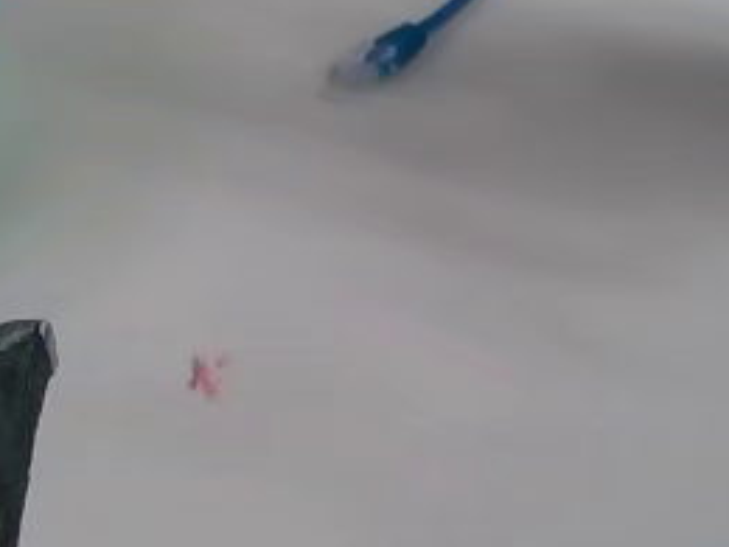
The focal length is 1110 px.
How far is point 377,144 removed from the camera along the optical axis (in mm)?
306

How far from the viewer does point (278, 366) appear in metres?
0.247

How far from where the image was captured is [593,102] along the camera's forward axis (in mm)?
339

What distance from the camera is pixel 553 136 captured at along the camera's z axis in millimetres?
323

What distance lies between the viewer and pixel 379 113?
31.6 centimetres

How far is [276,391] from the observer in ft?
0.794

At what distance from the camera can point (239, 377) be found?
9.54 inches

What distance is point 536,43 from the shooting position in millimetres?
357
